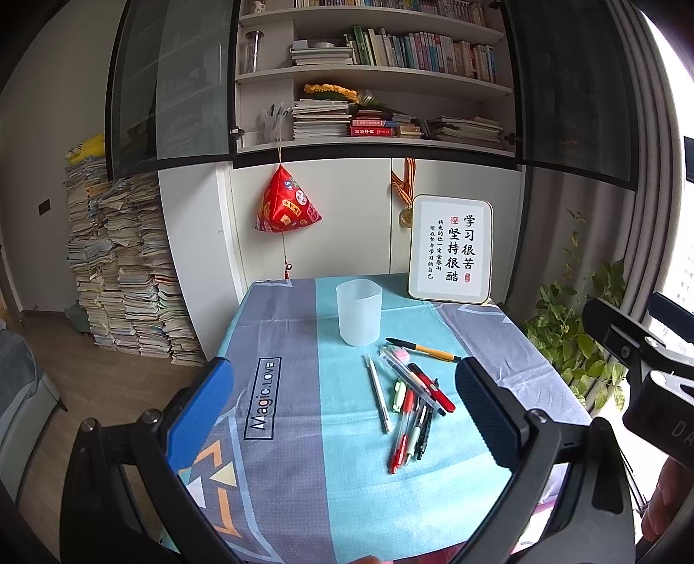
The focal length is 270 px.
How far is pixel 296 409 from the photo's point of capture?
1.080 ft

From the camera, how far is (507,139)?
79.8cm

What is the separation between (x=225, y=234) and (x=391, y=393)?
70.8cm

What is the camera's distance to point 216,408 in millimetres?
87

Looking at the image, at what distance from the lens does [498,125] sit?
32.04 inches

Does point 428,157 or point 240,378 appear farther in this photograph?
point 428,157

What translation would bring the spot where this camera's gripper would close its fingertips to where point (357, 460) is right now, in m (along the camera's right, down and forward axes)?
(0.011, 0.170, 0.128)

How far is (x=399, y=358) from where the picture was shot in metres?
0.411

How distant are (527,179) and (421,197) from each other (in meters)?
0.608

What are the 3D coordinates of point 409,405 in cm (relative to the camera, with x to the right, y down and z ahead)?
(8.1, 16.3, 32.3)

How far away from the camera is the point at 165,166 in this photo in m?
0.417

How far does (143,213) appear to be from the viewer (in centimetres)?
79.0

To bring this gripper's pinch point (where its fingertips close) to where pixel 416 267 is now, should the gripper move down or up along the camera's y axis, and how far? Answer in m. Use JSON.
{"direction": "up", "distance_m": 0.070}

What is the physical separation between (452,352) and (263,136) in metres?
0.841

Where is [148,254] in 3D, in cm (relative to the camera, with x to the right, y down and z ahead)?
(-81.5, -12.0, 85.8)

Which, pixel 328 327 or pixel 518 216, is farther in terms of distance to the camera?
pixel 518 216

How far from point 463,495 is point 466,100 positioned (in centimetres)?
135.2

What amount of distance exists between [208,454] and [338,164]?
794 millimetres

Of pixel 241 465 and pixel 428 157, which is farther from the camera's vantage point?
pixel 428 157

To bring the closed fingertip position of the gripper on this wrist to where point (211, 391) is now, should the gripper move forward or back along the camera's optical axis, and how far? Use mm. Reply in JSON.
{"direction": "back", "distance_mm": 44}

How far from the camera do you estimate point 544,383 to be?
1.067 ft

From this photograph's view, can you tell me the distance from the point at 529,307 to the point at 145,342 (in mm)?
1824

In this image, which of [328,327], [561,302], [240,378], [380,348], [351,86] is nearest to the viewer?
[240,378]

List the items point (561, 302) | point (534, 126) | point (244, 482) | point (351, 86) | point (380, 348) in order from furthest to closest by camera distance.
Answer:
point (351, 86) → point (534, 126) → point (561, 302) → point (380, 348) → point (244, 482)

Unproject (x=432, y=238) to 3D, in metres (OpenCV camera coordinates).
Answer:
(0.190, -0.101, 0.577)

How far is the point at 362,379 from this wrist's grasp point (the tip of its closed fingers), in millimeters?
276

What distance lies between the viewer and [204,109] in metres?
0.593
